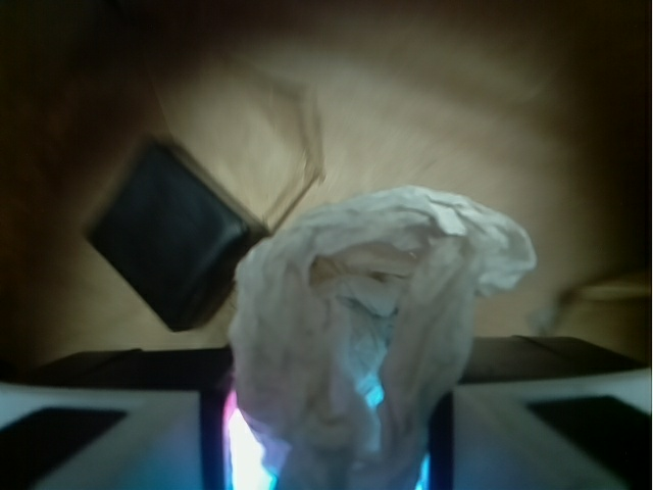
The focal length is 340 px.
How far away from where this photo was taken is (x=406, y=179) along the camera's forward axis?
0.132m

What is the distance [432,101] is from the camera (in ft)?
0.432

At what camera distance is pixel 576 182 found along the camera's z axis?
0.126 m

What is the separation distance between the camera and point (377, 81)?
0.134m

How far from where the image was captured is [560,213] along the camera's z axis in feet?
0.416

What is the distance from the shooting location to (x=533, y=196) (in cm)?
12.8

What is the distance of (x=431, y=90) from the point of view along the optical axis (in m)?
0.132

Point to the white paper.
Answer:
(357, 338)

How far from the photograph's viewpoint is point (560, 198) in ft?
0.416
